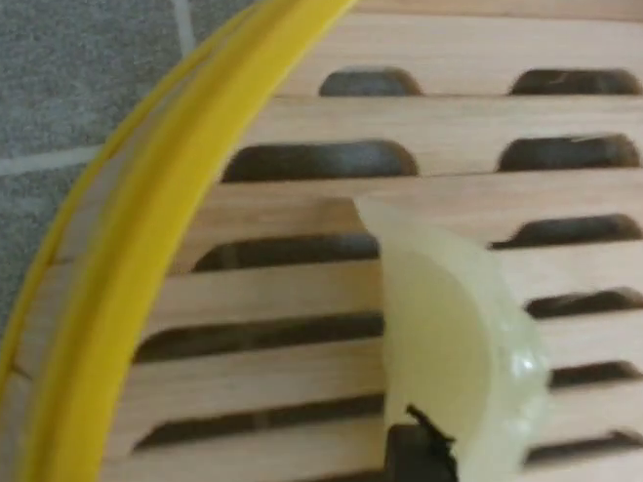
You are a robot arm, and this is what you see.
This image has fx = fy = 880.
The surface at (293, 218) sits 15.5 cm from the camera.
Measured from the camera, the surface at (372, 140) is 16.4 cm away.
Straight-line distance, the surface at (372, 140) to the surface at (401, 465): 7.6 cm.
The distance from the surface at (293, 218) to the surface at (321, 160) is 1.3 cm.
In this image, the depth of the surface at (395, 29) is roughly 16.7 cm.
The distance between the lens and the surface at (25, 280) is 15.8 cm.
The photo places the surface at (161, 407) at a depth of 14.3 cm.
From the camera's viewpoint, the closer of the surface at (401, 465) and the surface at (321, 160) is the surface at (401, 465).
